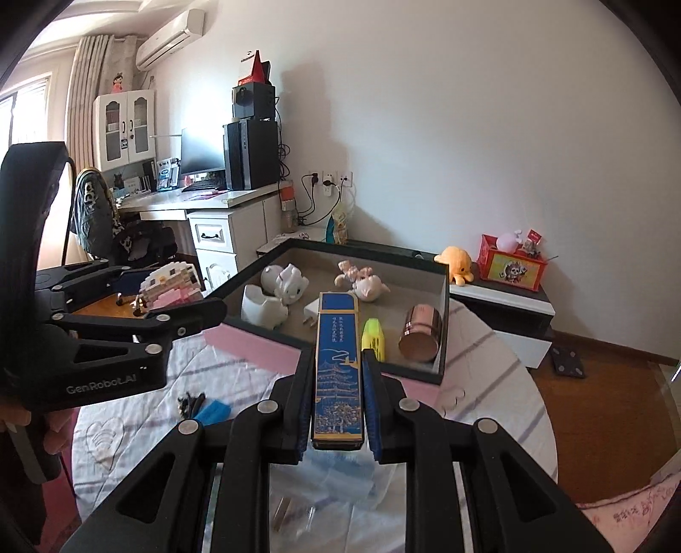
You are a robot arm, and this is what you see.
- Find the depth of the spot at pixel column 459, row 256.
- 1.050 m.
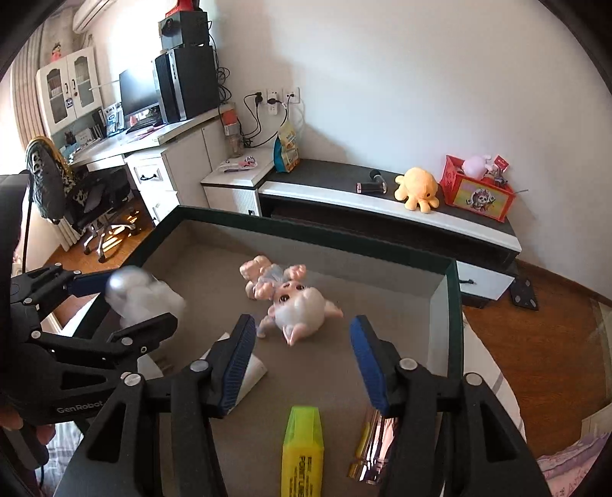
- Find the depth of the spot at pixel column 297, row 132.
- 1.080 m.
